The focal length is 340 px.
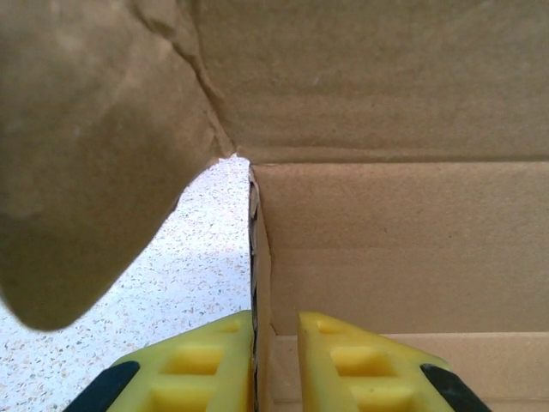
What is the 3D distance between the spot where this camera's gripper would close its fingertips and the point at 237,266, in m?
0.23

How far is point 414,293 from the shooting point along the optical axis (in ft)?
0.36

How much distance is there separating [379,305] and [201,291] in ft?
0.69

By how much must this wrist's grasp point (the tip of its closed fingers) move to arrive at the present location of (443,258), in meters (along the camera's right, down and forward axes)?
(0.048, -0.019, 0.004)

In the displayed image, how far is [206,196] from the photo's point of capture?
0.42 m

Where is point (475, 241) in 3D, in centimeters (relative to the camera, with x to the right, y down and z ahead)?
(5.5, 1.0, 9.1)

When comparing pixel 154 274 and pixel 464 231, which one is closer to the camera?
pixel 464 231

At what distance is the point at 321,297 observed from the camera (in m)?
0.11

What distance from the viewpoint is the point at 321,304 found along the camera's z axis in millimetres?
114

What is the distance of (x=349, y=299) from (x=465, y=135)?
0.221ft

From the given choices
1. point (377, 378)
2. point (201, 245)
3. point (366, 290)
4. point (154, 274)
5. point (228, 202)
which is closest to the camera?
point (377, 378)

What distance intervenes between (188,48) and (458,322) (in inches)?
5.34

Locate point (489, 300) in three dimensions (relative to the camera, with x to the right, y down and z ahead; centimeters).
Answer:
(7.6, 3.4, 11.7)

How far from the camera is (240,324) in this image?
0.08 meters

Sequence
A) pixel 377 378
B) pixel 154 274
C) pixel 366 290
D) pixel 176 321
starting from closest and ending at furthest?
pixel 377 378 < pixel 366 290 < pixel 176 321 < pixel 154 274

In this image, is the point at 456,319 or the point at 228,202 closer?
the point at 456,319

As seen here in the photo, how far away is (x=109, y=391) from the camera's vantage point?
5.5 cm

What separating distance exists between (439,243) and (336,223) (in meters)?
0.03

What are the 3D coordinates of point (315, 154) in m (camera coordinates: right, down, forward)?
(0.008, -0.010, 0.067)

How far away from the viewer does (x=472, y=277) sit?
0.10 metres

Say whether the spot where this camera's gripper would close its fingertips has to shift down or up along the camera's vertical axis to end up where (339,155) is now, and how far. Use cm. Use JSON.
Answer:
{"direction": "up", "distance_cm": 4.4}

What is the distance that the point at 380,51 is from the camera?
5.1 cm

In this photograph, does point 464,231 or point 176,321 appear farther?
point 176,321

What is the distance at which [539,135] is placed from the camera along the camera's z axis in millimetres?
64

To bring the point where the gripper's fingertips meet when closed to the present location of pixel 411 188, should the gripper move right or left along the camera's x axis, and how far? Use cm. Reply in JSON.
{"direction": "right", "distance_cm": 3.0}

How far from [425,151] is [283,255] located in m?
0.05

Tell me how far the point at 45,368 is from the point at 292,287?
0.24m
